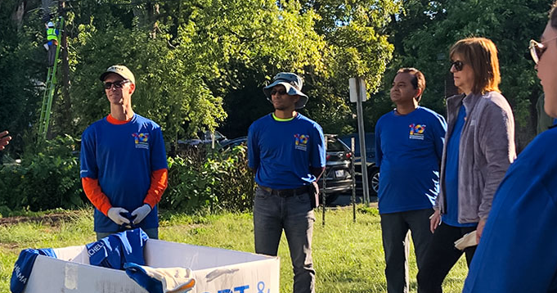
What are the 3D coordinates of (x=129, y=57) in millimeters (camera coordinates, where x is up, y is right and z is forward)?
(2362, -3969, 19119)

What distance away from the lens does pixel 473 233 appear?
2188 millimetres

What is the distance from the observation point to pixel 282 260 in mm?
8361

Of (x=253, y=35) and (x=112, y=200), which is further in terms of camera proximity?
(x=253, y=35)

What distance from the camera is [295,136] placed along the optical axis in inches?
232

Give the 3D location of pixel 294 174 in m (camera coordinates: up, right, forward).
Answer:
(-0.23, 0.13, 5.83)

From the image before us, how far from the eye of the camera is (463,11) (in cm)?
2271

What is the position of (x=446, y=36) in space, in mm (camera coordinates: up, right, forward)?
(3660, 5618, 23834)

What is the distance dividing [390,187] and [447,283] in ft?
7.03

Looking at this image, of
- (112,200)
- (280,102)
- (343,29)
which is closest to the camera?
(112,200)

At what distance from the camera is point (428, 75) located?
24.4 m

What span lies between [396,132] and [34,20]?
33.0 metres

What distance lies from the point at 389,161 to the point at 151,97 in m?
13.3

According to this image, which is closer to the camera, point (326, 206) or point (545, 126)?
point (545, 126)

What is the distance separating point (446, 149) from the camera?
4.45 m

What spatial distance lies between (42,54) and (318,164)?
29097 mm

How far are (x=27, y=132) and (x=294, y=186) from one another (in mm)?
22512

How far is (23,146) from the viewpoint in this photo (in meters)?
25.6

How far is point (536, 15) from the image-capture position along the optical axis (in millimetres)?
22064

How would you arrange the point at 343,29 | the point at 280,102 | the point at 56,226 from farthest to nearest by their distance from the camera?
the point at 343,29, the point at 56,226, the point at 280,102

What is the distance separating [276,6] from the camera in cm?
2031

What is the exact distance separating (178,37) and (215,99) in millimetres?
2122

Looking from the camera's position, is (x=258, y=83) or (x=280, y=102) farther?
(x=258, y=83)
